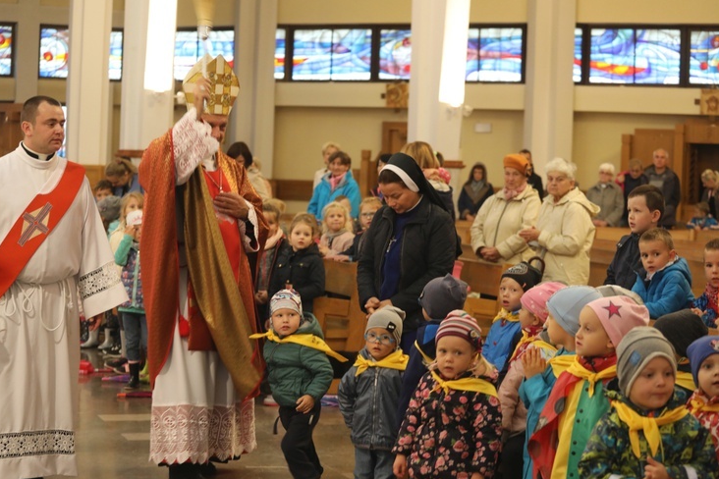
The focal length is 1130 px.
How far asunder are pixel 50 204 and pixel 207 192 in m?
0.80

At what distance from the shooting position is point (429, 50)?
41.2 feet

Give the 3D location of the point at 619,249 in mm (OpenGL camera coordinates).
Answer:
(1431, -57, -6231)

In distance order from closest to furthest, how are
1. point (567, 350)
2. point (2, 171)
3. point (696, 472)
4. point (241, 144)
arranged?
1. point (696, 472)
2. point (567, 350)
3. point (2, 171)
4. point (241, 144)

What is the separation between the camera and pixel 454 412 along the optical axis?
4.48m

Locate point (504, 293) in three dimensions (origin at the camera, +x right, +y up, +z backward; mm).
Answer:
(700, -263, -5465)

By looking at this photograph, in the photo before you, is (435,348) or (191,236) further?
(191,236)

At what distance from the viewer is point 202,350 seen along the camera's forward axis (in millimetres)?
5844

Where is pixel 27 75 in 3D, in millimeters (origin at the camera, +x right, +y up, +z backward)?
(-6623, 3287, -22591)

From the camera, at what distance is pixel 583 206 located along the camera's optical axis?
8.19 m

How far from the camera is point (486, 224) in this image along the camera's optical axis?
28.9ft

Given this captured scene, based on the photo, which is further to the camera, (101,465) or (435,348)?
(101,465)

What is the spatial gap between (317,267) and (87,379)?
226 centimetres

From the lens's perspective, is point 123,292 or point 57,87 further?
point 57,87

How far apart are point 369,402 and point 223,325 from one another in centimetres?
98

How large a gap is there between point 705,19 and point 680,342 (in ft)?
54.9

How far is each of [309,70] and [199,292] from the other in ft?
52.5

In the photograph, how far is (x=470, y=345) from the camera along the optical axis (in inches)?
179

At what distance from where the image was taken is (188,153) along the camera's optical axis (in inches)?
226

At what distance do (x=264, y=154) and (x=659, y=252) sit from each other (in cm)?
1588

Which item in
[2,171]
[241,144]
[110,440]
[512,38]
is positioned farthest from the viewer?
[512,38]

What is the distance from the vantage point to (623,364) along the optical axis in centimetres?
355

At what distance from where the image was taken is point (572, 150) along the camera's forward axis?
20.3 meters
